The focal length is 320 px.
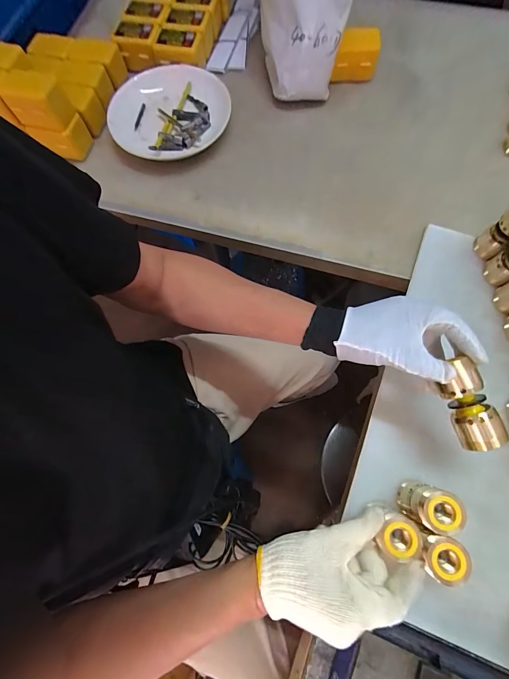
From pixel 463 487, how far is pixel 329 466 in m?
0.723

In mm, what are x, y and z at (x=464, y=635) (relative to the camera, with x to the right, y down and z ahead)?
(228, 322, 347)

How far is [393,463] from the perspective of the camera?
398 mm

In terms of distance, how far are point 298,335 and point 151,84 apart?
0.518 m

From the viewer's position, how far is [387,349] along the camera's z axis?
318mm

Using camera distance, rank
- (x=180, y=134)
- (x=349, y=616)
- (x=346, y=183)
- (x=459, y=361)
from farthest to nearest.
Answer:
(x=180, y=134), (x=346, y=183), (x=459, y=361), (x=349, y=616)

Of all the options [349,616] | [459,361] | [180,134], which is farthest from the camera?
[180,134]

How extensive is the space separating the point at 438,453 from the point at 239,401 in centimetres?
33.6

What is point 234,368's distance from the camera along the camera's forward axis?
1.956ft

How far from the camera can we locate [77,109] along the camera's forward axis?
50.7 centimetres

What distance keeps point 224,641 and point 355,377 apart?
79.6 centimetres

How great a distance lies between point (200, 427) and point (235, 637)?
12.74 inches

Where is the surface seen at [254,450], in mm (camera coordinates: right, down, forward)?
(-2, 377, 1077)

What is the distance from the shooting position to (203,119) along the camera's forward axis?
0.537m

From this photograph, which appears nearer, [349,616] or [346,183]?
[349,616]

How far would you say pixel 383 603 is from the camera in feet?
0.907

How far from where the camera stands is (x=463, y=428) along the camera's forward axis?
314 mm

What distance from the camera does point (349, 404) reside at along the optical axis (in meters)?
1.095

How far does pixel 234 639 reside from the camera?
1.573 feet

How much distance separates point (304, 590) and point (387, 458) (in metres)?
0.184

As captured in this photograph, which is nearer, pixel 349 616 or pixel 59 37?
pixel 349 616

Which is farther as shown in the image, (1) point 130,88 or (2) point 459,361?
(1) point 130,88

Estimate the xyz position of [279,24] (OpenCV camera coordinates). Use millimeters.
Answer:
(38, -481, 493)
